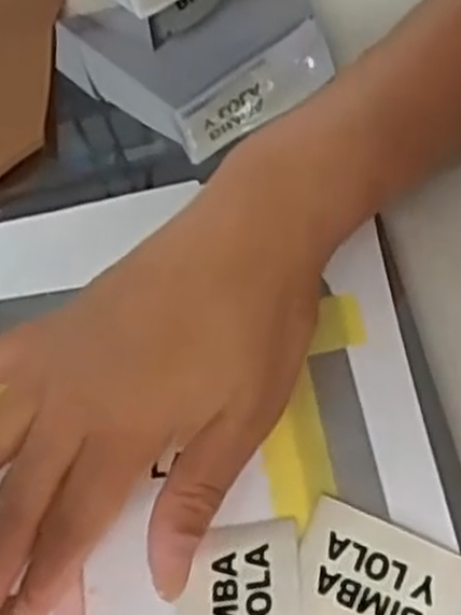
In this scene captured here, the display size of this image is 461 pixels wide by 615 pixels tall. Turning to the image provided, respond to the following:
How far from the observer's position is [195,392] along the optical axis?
279 mm

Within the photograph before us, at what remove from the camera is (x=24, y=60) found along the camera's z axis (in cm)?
44.2

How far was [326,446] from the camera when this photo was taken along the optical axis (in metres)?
0.32

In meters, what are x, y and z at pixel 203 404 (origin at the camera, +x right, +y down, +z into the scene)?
(-0.008, 0.031, 0.279)

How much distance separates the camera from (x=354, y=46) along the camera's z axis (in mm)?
468

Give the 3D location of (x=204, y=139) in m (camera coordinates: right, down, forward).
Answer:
(-0.015, -0.097, 0.484)

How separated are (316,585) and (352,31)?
1.007 ft

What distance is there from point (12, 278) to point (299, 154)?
0.491ft

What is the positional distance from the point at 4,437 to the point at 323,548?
4.50 inches

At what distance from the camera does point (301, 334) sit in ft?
0.95

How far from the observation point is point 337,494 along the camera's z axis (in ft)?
1.01

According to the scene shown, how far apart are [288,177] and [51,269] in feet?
0.43

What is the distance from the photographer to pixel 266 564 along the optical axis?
0.30 metres

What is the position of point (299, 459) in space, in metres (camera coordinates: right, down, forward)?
(0.027, 0.056, 0.319)

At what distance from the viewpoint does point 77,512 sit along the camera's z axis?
0.936 ft

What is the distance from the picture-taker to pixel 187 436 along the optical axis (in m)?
0.28
